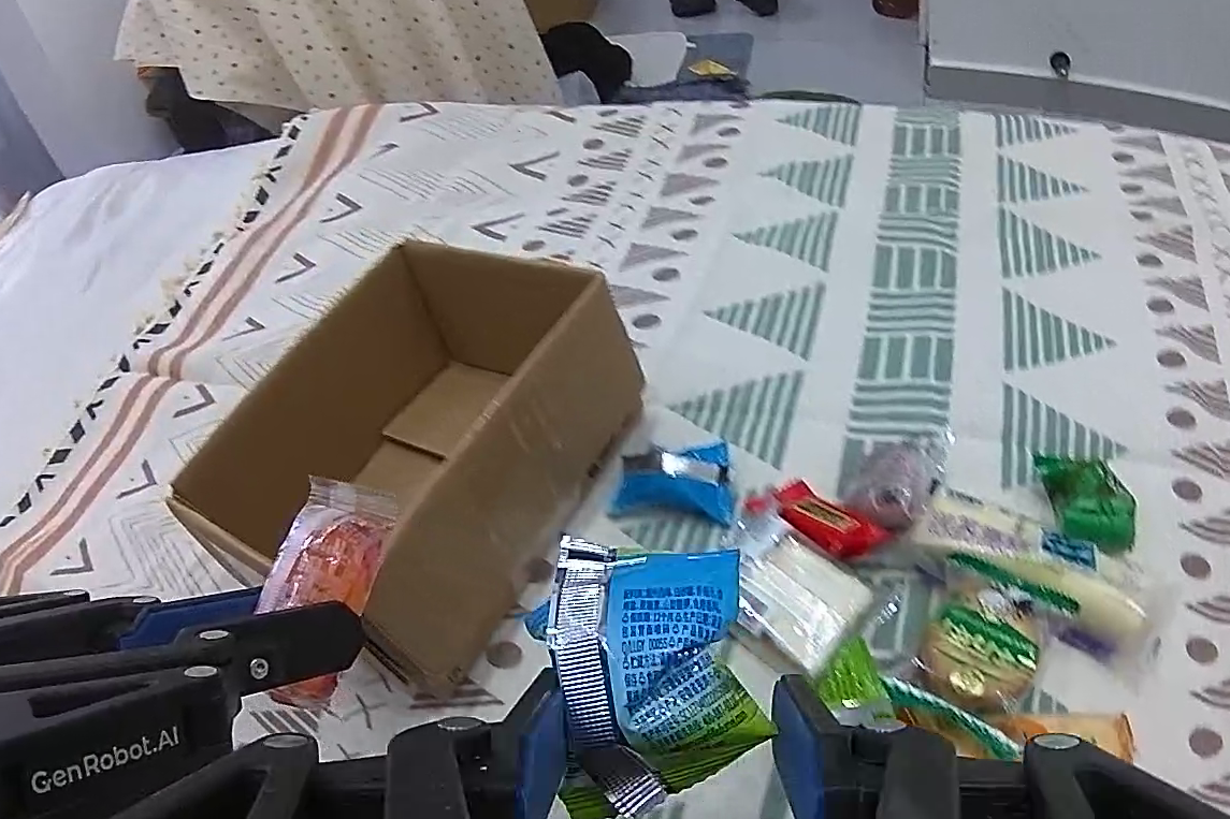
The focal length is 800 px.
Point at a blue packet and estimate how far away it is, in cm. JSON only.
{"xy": [691, 479], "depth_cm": 39.9}
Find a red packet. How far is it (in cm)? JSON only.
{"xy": [822, 522], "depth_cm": 36.7}
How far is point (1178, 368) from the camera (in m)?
0.404
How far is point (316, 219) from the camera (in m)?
0.696
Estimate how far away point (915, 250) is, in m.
0.506
